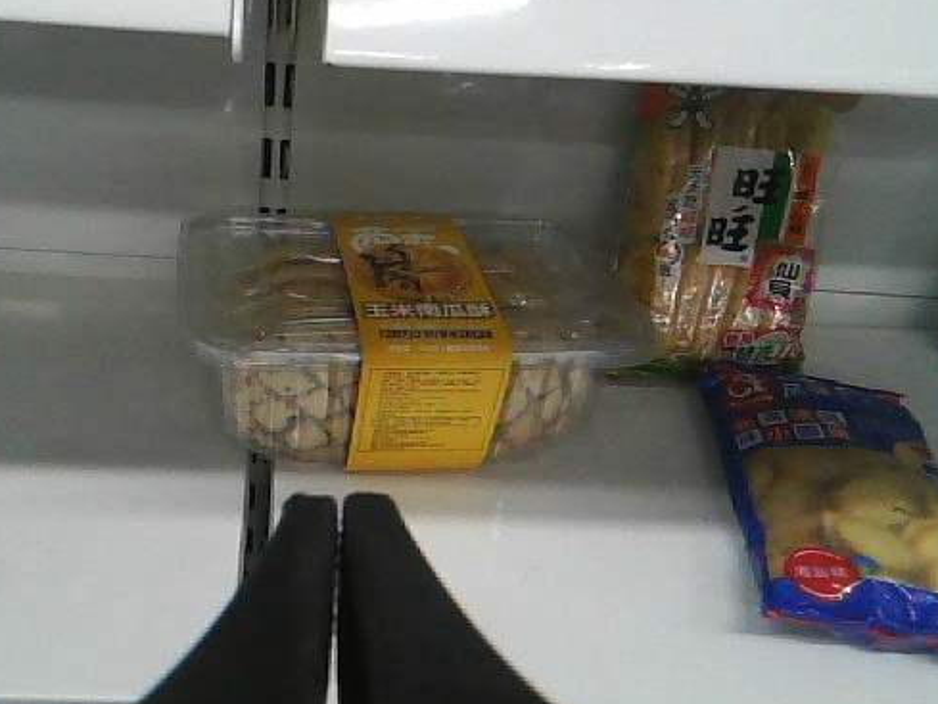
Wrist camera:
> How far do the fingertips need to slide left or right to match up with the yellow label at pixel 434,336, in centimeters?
right 5cm
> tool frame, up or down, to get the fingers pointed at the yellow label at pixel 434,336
down
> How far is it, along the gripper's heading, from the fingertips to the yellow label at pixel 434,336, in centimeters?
31cm
